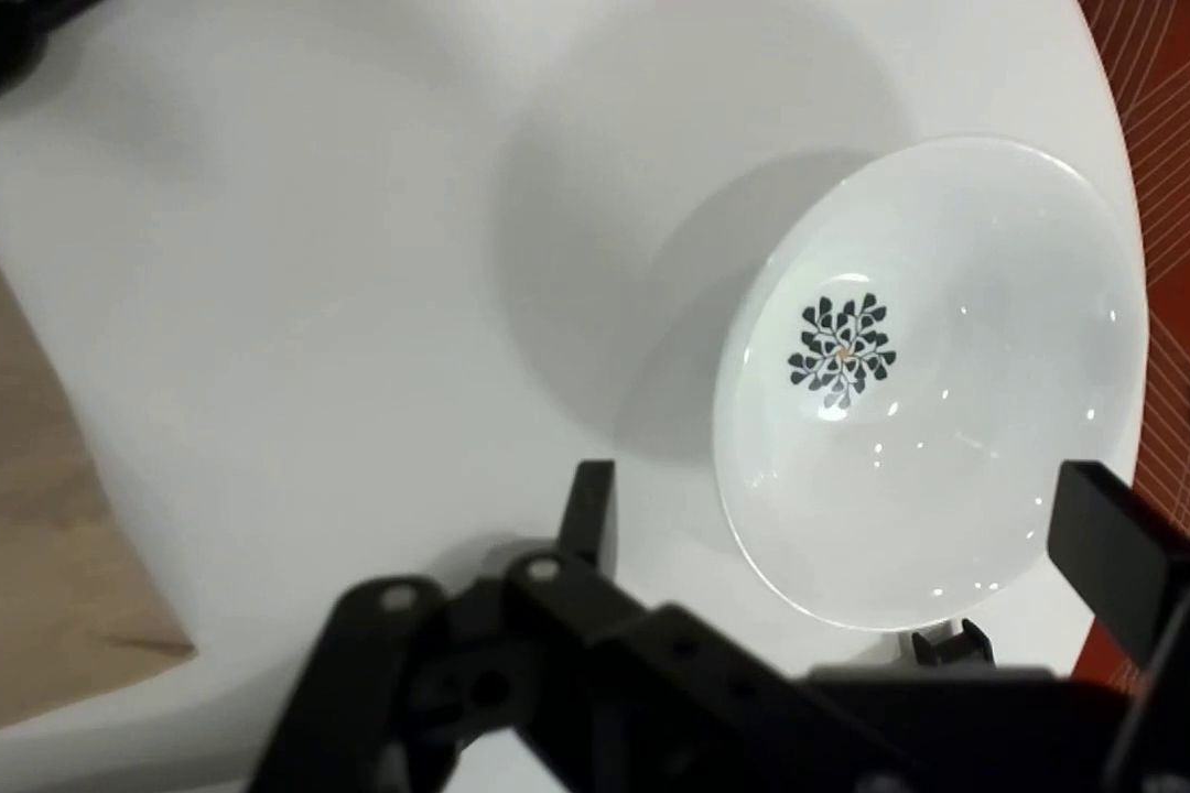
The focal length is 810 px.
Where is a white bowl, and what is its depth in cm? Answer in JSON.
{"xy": [934, 348], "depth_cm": 30.0}
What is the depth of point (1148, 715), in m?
0.08
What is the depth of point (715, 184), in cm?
25.5
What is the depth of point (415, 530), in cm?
25.4
